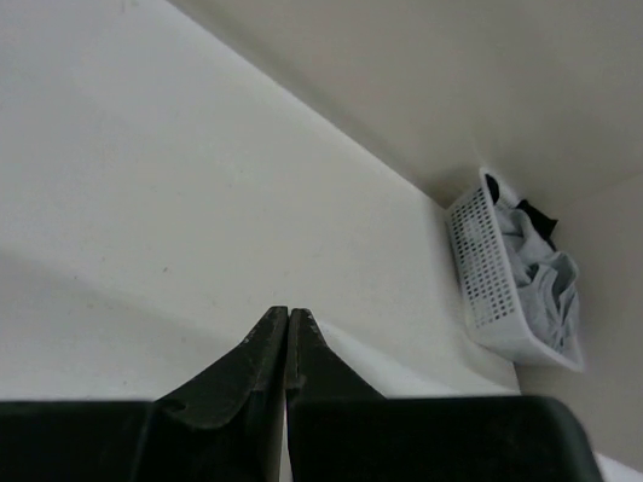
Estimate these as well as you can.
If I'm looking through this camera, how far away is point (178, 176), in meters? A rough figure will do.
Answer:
0.47
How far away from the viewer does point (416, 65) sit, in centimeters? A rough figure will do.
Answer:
70
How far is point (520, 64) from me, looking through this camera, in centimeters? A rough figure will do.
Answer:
71
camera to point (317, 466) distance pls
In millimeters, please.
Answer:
32
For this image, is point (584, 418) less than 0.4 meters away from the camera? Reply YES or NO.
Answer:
NO
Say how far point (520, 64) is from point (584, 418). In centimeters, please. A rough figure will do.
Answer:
59
